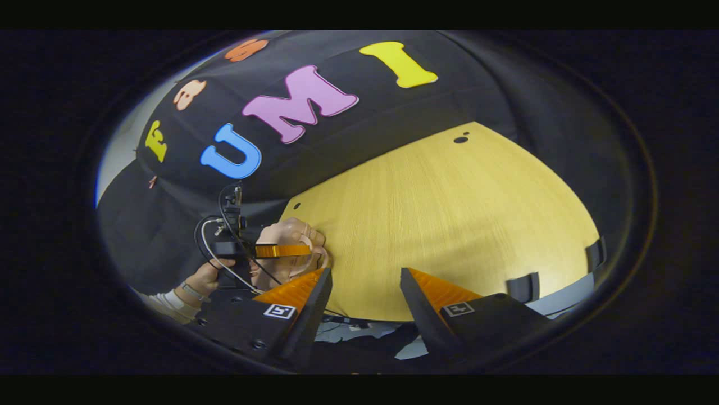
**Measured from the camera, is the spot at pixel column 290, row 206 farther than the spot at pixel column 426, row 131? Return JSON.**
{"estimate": true}

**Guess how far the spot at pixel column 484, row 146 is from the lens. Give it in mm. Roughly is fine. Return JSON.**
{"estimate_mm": 381}

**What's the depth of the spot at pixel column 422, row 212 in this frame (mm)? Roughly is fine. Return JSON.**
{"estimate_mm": 396}

